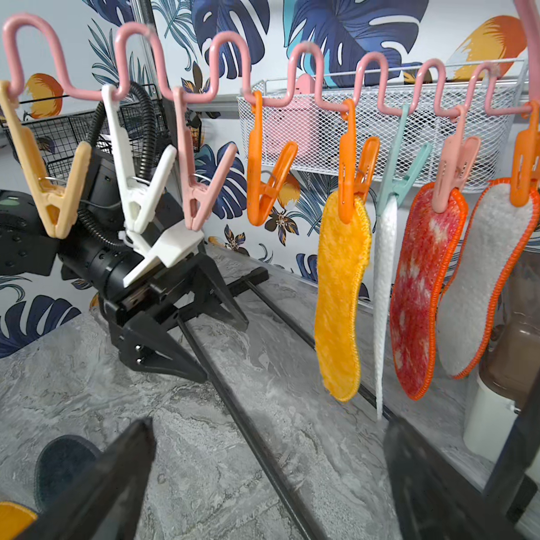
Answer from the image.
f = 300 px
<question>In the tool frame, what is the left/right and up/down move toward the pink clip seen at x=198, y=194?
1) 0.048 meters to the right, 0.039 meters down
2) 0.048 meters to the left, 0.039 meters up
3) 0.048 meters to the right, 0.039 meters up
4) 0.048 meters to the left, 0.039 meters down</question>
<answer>2</answer>
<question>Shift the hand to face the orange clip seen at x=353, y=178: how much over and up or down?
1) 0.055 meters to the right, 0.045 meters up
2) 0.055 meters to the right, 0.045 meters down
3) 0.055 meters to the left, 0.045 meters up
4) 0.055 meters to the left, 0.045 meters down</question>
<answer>1</answer>
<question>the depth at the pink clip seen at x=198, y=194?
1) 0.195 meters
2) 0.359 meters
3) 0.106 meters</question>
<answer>1</answer>
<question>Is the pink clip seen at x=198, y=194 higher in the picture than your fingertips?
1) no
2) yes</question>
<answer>2</answer>
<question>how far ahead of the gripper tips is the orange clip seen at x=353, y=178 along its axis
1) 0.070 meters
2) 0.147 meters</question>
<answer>2</answer>
